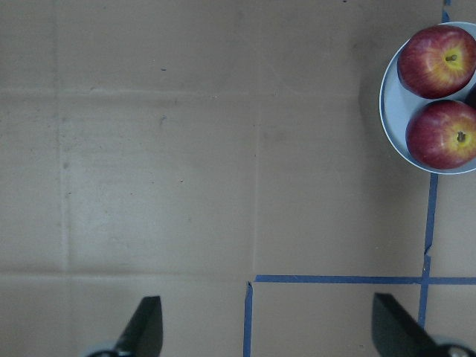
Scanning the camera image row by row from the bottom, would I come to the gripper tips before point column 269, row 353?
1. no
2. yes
1
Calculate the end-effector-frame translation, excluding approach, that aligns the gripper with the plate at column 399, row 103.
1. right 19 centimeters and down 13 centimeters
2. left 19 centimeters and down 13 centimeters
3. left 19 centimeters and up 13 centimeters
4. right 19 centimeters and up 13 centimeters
4
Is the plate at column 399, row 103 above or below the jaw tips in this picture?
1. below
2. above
2
